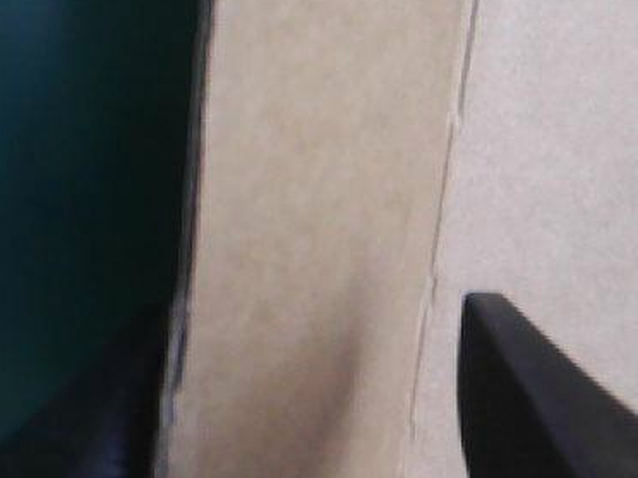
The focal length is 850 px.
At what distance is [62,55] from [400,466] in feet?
0.368

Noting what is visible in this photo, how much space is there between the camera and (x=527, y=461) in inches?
3.61

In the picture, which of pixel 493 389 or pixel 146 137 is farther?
pixel 146 137

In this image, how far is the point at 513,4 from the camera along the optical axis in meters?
0.165

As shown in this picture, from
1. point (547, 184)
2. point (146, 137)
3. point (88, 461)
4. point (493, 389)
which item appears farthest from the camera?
point (547, 184)

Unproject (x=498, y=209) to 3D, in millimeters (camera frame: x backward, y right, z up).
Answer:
(-180, 38, 6)

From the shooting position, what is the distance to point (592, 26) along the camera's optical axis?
0.174 m

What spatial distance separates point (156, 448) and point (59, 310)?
2.19 inches

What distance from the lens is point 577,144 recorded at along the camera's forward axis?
183 millimetres

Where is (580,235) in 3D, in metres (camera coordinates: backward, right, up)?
(-0.192, 0.058, 0.001)

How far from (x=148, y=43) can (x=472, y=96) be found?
6.6 cm

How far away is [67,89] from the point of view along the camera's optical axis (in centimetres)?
13.7

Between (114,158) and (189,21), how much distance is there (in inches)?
1.05

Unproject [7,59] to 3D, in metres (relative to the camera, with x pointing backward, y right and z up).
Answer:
(-0.132, -0.049, 0.029)

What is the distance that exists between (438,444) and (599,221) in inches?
2.41

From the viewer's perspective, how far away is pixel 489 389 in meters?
0.104

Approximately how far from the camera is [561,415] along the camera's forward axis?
0.286 feet

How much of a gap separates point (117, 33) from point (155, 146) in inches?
0.81

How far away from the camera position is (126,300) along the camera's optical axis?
6.09 inches

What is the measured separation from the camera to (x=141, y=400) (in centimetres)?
9.5

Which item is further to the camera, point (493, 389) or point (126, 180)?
point (126, 180)

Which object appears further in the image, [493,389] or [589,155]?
[589,155]

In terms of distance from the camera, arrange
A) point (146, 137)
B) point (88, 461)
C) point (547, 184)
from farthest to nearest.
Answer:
point (547, 184)
point (146, 137)
point (88, 461)
